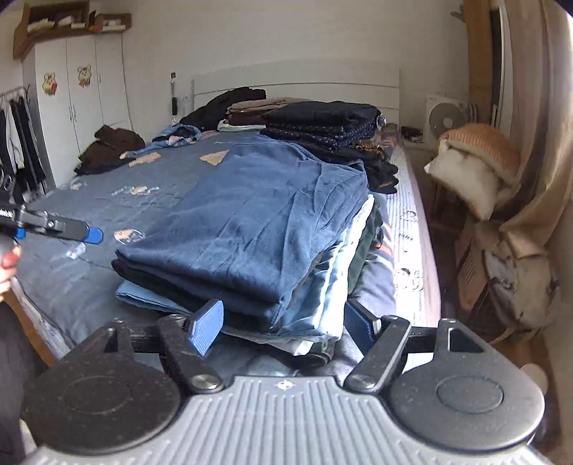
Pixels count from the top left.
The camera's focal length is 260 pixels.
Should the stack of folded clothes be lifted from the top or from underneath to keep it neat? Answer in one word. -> Underneath
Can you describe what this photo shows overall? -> This is a bedroom where piles of folded clothes and some loose garments lie on a bed. A wardrobe and hanging clothes are on the left, and cushions are on the right. Black gripper fingers with blue pads reach in from the bottom edge.
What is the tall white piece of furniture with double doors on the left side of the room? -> A wardrobe
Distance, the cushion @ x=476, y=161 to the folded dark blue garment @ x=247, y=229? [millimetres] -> 909 mm
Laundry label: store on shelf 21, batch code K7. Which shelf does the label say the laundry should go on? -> The laundry should go on shelf 21.
